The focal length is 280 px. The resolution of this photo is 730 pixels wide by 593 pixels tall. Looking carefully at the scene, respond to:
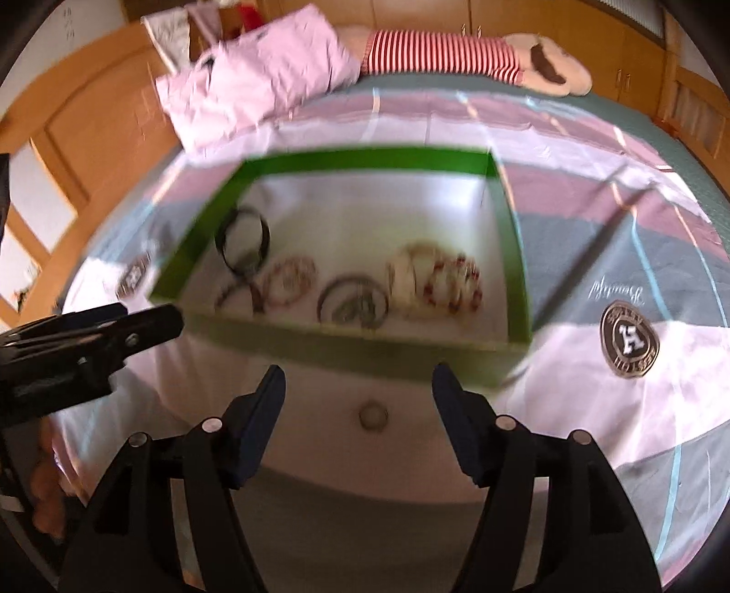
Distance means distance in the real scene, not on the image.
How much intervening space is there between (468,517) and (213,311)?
0.215 meters

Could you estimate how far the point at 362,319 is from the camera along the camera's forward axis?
225 mm

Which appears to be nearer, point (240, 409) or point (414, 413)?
point (240, 409)

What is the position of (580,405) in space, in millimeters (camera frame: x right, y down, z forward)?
(167, 82, 154)

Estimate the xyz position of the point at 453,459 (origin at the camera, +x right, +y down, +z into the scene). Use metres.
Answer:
(0.061, 0.107, 0.157)

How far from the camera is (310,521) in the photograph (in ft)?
0.471

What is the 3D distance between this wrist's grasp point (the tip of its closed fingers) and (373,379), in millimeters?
72

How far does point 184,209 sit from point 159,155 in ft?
1.160

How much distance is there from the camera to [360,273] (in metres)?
0.253

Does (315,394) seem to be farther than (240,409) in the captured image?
Yes

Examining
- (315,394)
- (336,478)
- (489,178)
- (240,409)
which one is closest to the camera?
(240,409)

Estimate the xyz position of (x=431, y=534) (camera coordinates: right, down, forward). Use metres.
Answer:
(0.046, 0.152, 0.129)

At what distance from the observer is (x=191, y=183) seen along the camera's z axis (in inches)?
17.35

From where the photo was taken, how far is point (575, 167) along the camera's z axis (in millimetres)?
311

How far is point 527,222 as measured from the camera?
0.853 ft

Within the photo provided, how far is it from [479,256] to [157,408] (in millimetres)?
339

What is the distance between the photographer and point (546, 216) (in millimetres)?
260

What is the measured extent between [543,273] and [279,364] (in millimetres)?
248

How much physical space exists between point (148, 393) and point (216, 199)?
0.214m

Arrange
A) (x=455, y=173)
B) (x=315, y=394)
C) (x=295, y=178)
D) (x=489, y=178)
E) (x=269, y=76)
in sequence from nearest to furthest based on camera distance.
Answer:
(x=315, y=394)
(x=489, y=178)
(x=455, y=173)
(x=295, y=178)
(x=269, y=76)

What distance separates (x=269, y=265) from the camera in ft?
0.909

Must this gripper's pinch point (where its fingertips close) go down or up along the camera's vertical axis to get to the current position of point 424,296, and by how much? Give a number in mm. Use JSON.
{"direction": "up", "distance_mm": 37}

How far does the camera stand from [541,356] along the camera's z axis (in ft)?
0.597

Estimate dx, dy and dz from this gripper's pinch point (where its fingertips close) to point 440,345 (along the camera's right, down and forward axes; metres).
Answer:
(0.038, -0.013, 0.003)

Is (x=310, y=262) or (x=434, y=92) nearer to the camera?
(x=310, y=262)

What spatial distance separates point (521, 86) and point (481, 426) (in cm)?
97.0

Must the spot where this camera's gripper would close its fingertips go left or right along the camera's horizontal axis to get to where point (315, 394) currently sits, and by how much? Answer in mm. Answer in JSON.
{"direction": "left", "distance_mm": 35}
